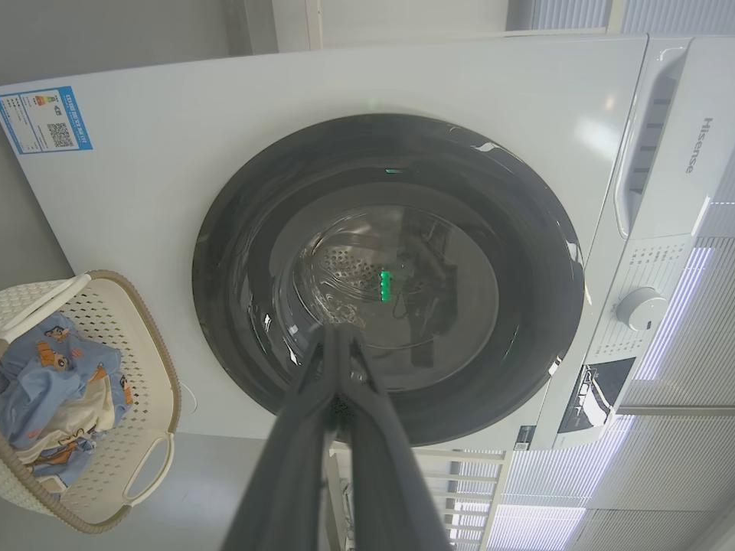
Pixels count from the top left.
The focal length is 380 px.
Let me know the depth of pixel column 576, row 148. 356 mm
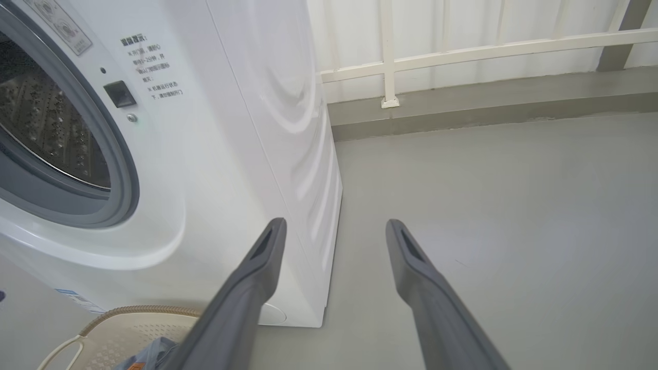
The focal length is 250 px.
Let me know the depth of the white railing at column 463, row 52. 828 mm
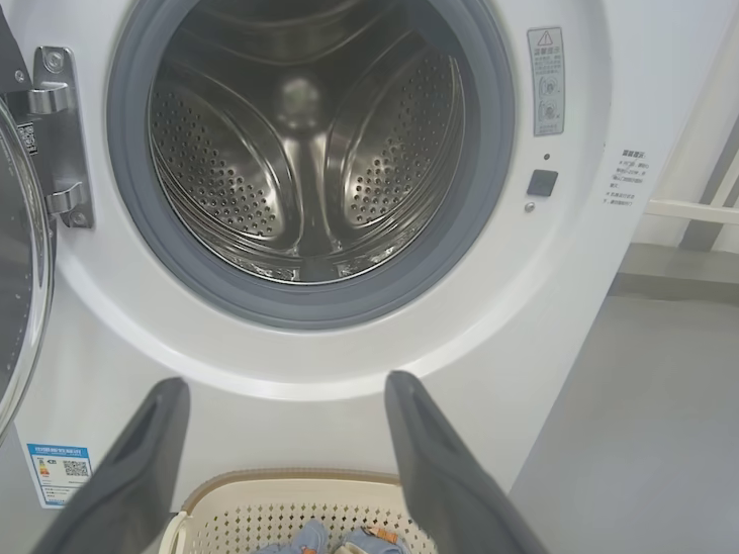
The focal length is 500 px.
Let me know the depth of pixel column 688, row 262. 1432 mm
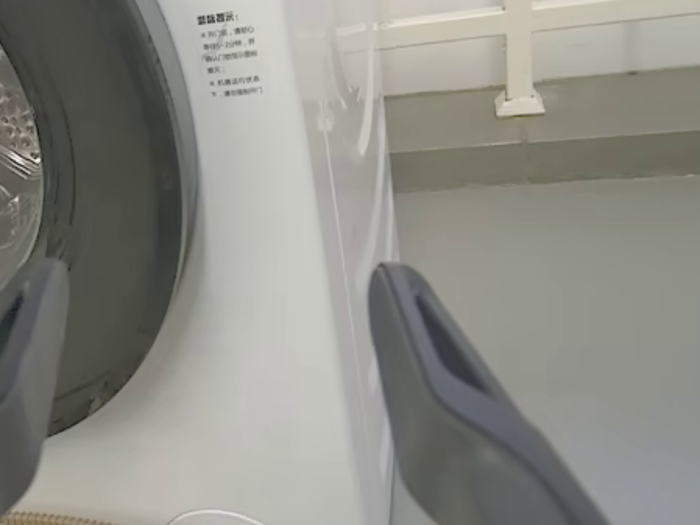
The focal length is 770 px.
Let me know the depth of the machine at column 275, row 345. 463 mm
